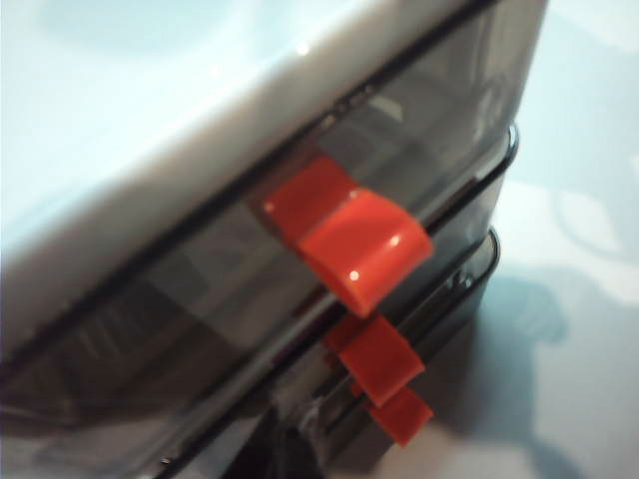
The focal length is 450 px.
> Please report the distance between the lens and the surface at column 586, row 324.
Approx. 0.183 m.
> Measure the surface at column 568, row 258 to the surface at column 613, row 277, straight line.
Approx. 0.018 m.
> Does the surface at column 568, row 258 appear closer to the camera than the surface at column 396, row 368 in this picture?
No.
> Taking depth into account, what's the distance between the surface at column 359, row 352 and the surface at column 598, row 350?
Approx. 0.119 m.
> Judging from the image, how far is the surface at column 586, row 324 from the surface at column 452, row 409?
Approx. 0.065 m.
